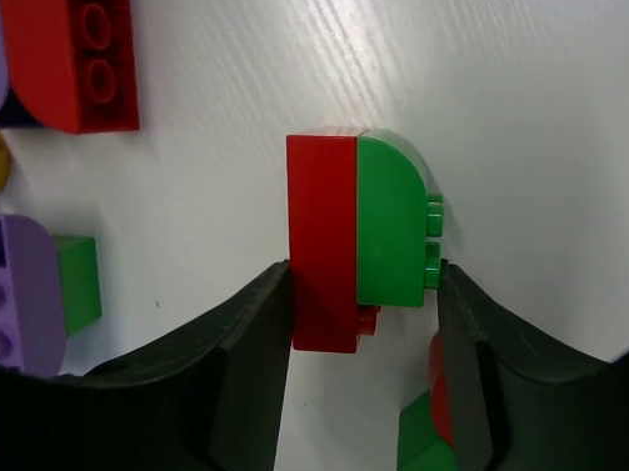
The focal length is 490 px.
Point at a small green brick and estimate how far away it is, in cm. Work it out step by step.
Pixel: (76, 252)
Edges: (74, 236), (85, 327)
Size in pixels = sqrt((85 - 74)^2 + (327 - 236)^2) = 92 px
Actual size: about 3.4 cm
Depth = focal length * actual size / size in pixels = 490 * 3.4 / 92 = 18.1 cm
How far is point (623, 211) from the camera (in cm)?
16.4
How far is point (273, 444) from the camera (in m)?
0.118
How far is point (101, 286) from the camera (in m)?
0.182
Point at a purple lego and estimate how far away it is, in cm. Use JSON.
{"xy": [24, 309], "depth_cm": 14.7}
